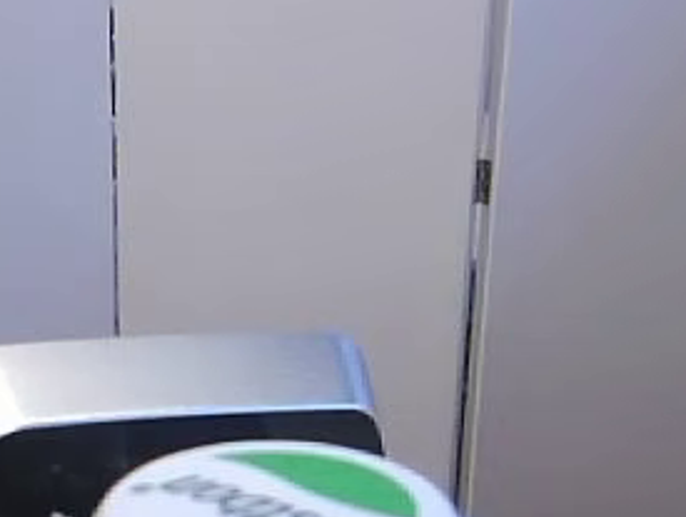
How far is the spot at pixel (662,290) from where the picture was taken? Answer in a sentence.
Answer:
Measured from the camera, the spot at pixel (662,290) is 144 cm away.
Depth to the spot at pixel (21,58), please. Answer in a sentence.
Answer:
Along the camera's viewing axis, the spot at pixel (21,58) is 133 cm out.
What's the distance to the spot at pixel (512,226) from the camera position? Answer in a sentence.
Answer:
From where the picture was taken, the spot at pixel (512,226) is about 138 cm away.
